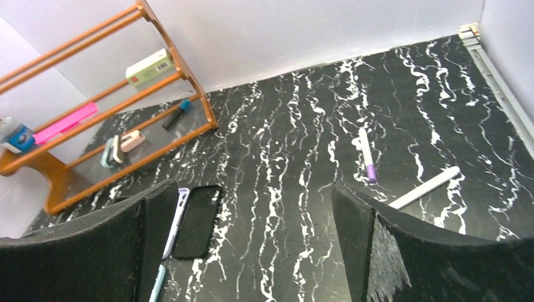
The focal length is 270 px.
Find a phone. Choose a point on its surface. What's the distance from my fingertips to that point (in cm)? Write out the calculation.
Where the fingertips would meet: pixel (253, 186), depth: about 14.9 cm
Phone: pixel (186, 190), depth: about 59.4 cm
Ahead = object depth - fingertip depth = 59.4 - 14.9 = 44.5 cm
Right of the fingertips: about -16.9 cm
Down from the fingertips: about 6.2 cm
Straight-line distance = sqrt(ahead^2 + right^2 + down^2) = sqrt(44.5^2 + (-16.9)^2 + 6.2^2) = 48.0 cm
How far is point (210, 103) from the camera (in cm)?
80.0
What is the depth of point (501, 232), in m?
0.347
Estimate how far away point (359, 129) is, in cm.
53.7
